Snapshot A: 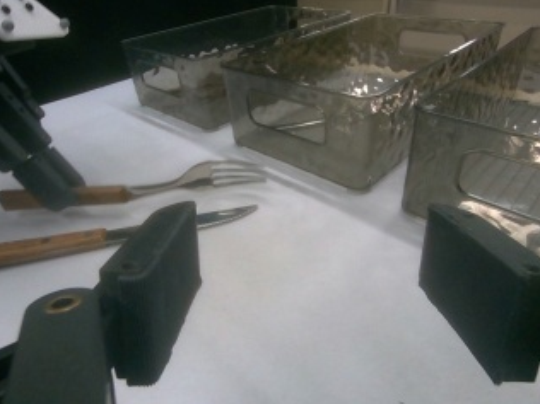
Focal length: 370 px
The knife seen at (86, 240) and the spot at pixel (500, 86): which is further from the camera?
the spot at pixel (500, 86)
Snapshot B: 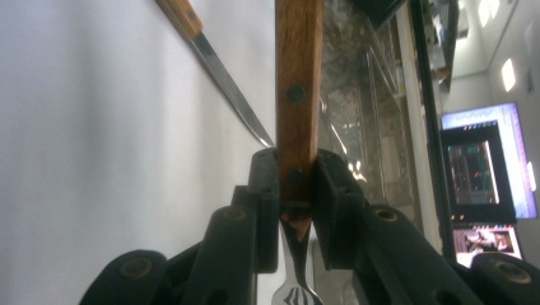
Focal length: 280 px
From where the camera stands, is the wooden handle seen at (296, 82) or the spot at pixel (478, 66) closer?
the wooden handle seen at (296, 82)
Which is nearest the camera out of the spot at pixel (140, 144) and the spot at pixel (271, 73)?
the spot at pixel (140, 144)
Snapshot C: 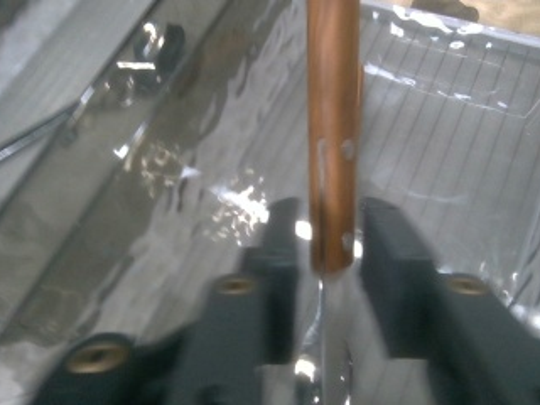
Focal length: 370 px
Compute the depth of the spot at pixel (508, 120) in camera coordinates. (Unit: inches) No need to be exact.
7 in
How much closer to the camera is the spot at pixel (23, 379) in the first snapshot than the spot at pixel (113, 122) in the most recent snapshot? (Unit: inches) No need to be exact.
4 in
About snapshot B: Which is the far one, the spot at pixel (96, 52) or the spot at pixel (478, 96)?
the spot at pixel (478, 96)
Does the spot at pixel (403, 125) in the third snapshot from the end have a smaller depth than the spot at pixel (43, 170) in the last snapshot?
nope
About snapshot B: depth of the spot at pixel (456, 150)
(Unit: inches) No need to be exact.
63 in
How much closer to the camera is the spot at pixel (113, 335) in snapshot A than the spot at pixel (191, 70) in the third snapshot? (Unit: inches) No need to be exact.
3 in
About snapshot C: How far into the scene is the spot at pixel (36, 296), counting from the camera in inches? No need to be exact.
6 in
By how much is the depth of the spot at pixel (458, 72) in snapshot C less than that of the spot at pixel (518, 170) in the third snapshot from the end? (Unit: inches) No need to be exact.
3 in
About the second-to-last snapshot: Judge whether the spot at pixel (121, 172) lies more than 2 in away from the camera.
yep
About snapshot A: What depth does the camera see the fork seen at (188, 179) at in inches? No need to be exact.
12 in
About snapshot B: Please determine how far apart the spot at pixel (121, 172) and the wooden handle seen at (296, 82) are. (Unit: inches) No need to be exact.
3 in
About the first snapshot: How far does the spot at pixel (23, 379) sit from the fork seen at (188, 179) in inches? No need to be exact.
10 in
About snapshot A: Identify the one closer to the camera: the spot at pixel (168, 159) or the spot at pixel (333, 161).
the spot at pixel (333, 161)
